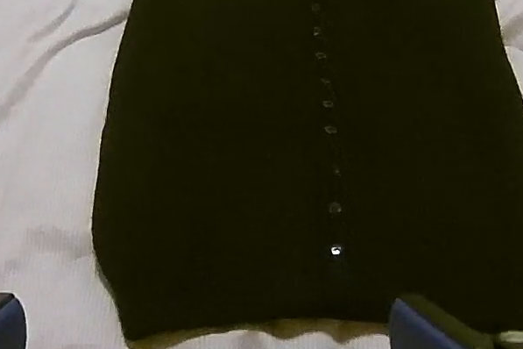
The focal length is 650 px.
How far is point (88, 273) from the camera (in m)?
0.534
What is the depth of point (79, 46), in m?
0.695
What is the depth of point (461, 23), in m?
0.658
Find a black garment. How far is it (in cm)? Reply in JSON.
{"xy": [320, 141], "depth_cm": 58.3}
